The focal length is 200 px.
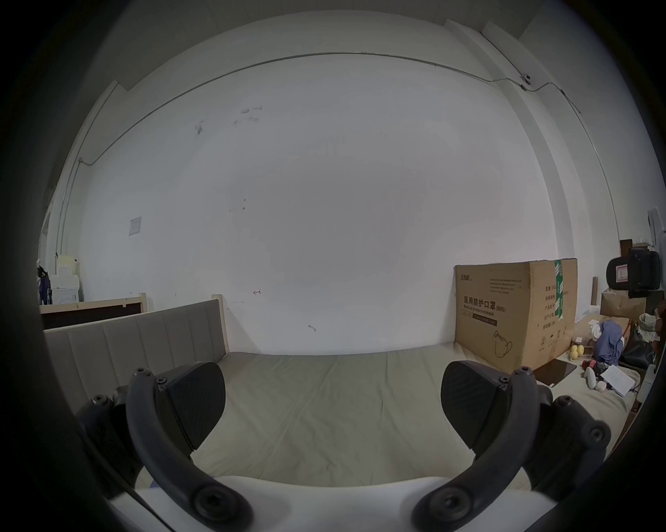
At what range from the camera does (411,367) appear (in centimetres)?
83.7

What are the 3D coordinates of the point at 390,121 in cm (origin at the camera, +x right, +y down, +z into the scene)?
(42.0, -106.9, 115.1)

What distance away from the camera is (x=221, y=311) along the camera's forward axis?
1.117m

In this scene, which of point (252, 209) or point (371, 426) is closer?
point (371, 426)

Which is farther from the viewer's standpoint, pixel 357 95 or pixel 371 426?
pixel 357 95

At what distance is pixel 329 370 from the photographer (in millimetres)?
888

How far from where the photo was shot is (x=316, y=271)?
113.7 centimetres

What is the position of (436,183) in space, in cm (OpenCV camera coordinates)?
(69.0, -55.9, 112.7)

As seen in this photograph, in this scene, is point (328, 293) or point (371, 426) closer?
point (371, 426)

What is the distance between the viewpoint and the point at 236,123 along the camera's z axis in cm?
119.0

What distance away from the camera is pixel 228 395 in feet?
2.014

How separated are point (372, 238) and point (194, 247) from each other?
1.217 meters

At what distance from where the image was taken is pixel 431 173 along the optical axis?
1130 mm

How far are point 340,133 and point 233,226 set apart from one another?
96.6 centimetres

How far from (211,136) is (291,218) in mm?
1108

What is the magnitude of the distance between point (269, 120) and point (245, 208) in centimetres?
75.4

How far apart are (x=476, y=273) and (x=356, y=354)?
32.65 inches

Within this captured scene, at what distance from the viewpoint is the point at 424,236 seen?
1123mm

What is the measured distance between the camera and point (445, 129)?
1.131 metres

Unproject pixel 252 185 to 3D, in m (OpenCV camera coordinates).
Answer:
(-0.541, -0.543, 1.165)

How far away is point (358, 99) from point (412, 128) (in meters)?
0.486
